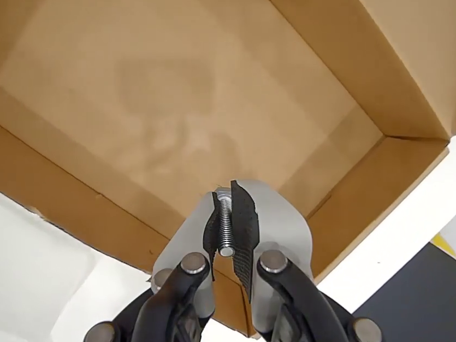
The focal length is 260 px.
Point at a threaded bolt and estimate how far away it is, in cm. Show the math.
Pixel: (225, 249)
Endpoints: (224, 188), (226, 256)
Span in the image = √((226 − 224)² + (256 − 188)²) = 68 px
Actual span ≈ 3.3 cm
Depth = focal length × actual span ÷ span in the image = 260 × 3.3 ÷ 68 = 12.6 cm
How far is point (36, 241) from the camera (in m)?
0.234
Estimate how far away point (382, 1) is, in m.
0.146
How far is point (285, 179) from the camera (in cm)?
23.9
